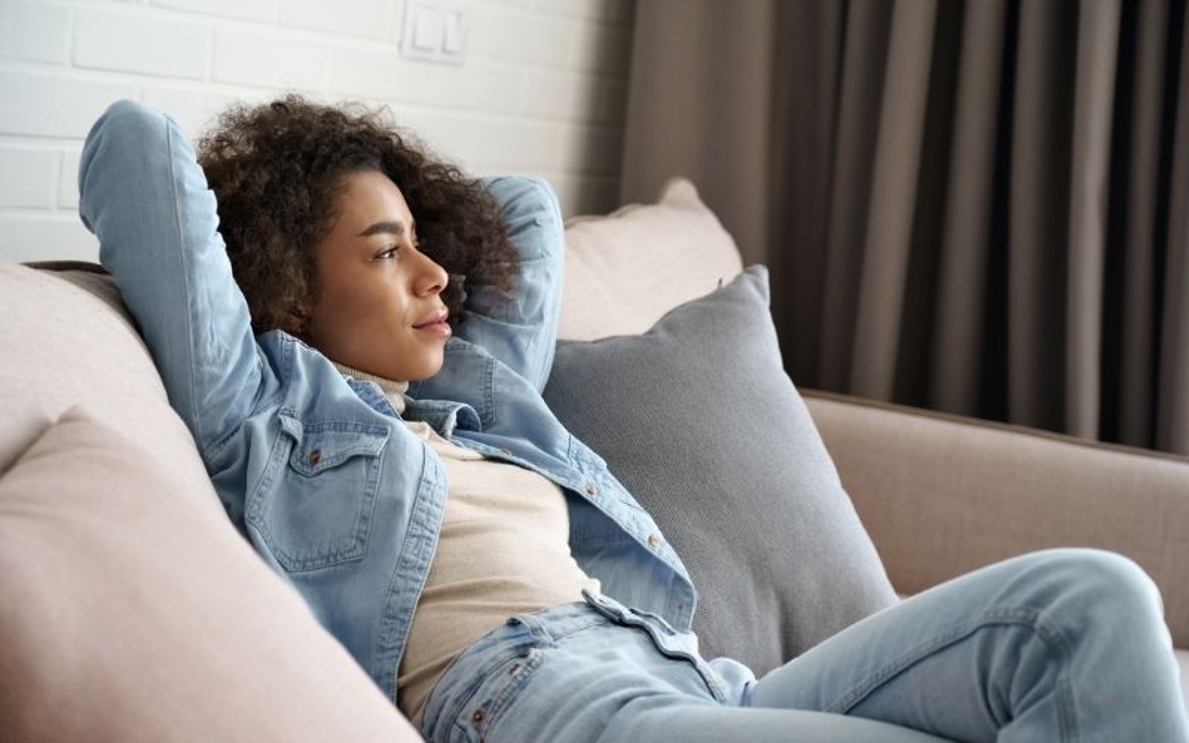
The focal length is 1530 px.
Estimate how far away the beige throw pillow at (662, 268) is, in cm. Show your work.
Edge pixels: (558, 327), (740, 253)
Physical size ≈ 28.0 cm
Size in the image = √((740 − 558)² + (327 − 253)²) = 196 px
Depth = focal length × physical size / size in the image = 1530 × 28.0 / 196 = 218.6 cm
